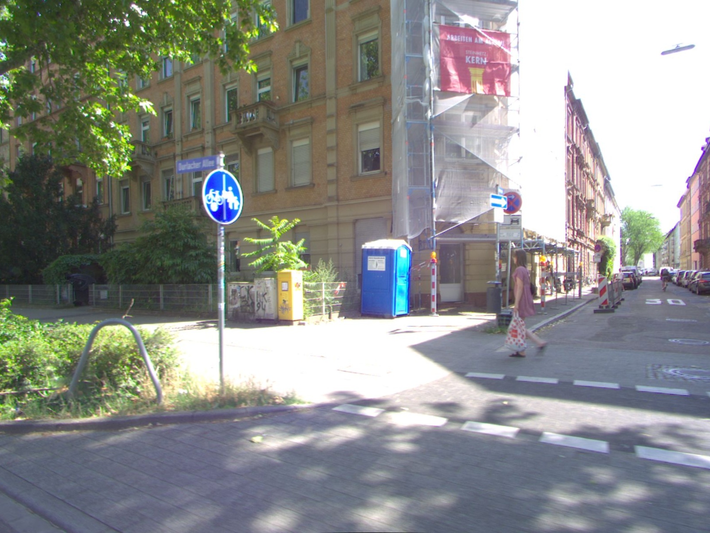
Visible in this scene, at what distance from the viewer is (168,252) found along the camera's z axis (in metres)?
14.9

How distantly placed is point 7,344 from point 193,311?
868cm

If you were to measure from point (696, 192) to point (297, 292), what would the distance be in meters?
77.1

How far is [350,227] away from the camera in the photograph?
17.8 meters

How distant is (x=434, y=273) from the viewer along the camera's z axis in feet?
44.6

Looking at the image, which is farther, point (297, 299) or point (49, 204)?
point (49, 204)

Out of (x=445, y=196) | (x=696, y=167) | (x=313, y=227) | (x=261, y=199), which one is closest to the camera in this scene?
(x=445, y=196)

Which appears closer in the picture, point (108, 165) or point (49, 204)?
point (108, 165)

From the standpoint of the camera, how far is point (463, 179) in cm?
1530

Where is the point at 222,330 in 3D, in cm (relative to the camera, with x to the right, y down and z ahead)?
(-318, 150, 1068)

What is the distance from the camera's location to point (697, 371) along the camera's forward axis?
5.95 meters

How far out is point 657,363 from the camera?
6645 mm

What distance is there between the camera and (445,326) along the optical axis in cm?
1099

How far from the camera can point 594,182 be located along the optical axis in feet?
171

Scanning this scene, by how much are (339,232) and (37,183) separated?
16452mm

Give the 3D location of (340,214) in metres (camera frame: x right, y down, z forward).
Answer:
(-0.60, -2.05, 18.05)

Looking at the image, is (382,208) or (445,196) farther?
(382,208)

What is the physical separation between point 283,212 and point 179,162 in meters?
14.6

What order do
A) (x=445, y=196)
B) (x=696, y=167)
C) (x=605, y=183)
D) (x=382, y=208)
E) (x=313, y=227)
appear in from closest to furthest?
(x=445, y=196) < (x=382, y=208) < (x=313, y=227) < (x=696, y=167) < (x=605, y=183)

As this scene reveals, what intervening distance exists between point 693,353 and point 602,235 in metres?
60.9

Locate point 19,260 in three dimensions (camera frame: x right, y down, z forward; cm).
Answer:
(-1638, -25, 2206)

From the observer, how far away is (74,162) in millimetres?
11624

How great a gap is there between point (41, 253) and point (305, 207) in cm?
1341
